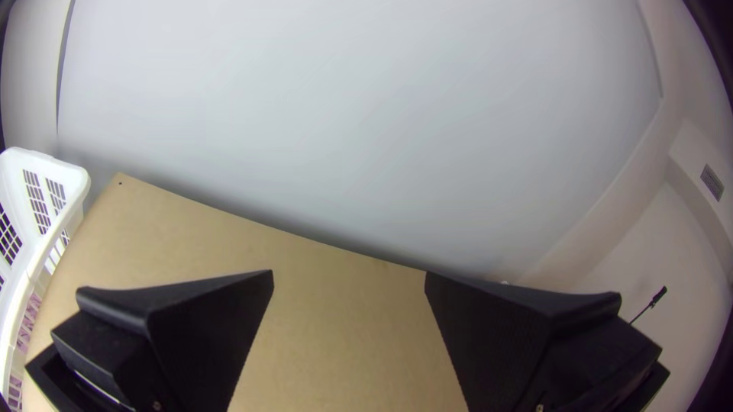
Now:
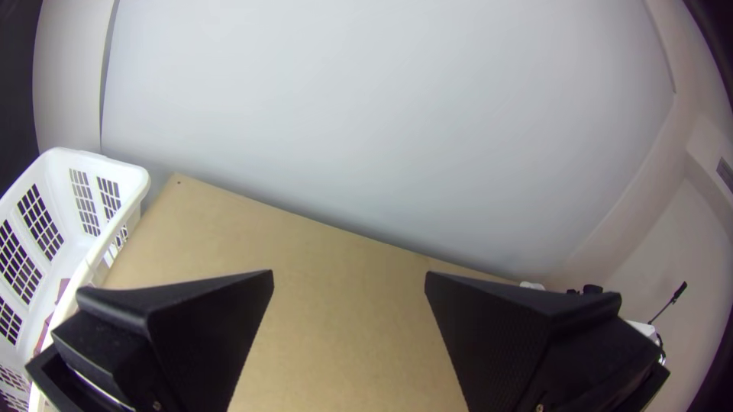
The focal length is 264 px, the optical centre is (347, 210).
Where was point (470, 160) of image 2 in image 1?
[437, 159]
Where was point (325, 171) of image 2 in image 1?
[277, 169]
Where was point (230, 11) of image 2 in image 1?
out of view
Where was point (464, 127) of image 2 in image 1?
[431, 124]
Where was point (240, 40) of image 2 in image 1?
[189, 28]
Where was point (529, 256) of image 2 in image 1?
[501, 259]
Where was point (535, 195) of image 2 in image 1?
[508, 198]
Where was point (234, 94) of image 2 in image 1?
[182, 86]
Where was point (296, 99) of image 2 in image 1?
[245, 91]
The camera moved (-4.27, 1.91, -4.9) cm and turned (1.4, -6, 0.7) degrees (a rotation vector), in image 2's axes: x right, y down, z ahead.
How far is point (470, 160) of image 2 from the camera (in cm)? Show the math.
In image 1: (437, 159)
Lens distortion: too large to triangulate
Depth ≈ 60.0 cm
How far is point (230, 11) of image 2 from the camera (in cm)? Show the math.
In image 1: out of view, so can't triangulate
Depth ≈ 37.2 cm
